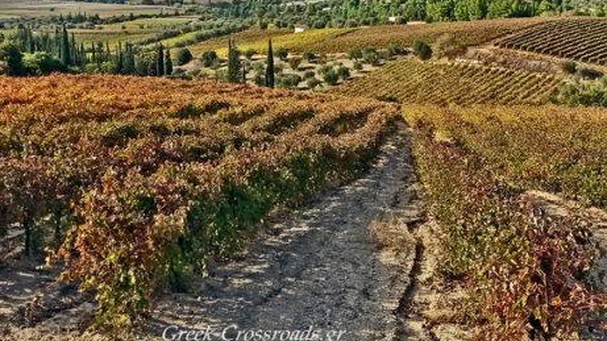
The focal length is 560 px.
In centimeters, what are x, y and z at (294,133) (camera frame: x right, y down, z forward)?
(-48, -178, 2659)

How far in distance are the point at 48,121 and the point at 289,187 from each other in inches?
395

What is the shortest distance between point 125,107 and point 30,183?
15936 millimetres

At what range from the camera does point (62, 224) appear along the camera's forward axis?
580 inches

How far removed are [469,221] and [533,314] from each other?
15.0ft

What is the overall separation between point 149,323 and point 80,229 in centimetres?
241

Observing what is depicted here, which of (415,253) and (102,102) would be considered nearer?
(415,253)

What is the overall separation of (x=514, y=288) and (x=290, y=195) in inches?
442

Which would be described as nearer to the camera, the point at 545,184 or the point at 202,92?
the point at 545,184

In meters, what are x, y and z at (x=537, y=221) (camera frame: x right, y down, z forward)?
(3.95, 0.85, 9.82)

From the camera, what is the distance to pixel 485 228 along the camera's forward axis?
39.1 ft

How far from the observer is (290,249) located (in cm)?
1620

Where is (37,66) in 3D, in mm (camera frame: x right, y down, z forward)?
(-26702, -10402, 53819)

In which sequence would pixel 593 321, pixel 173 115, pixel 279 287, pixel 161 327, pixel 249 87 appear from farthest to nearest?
pixel 249 87 > pixel 173 115 > pixel 279 287 > pixel 161 327 > pixel 593 321

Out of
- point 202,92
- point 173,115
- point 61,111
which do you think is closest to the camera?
point 61,111

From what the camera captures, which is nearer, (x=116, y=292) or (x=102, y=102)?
(x=116, y=292)

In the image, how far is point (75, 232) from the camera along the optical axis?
36.9 ft

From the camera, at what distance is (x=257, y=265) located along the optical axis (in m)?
14.9

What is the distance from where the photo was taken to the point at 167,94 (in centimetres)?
3569

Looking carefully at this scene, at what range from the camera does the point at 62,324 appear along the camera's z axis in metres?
11.0

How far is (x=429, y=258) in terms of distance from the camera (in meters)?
16.2

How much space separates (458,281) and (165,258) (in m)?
7.53

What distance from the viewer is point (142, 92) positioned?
116 feet
